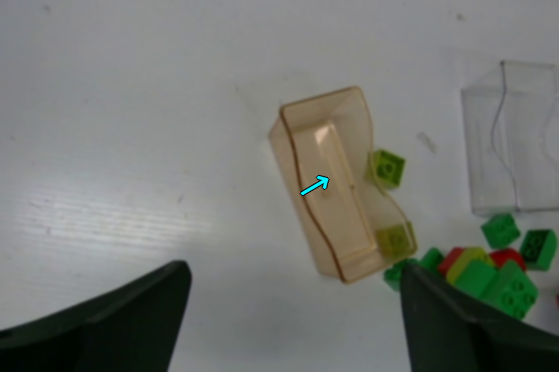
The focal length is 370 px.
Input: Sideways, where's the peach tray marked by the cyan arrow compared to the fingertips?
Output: right 2.9 centimetres
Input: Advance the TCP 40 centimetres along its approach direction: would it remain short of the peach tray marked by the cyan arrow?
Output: no
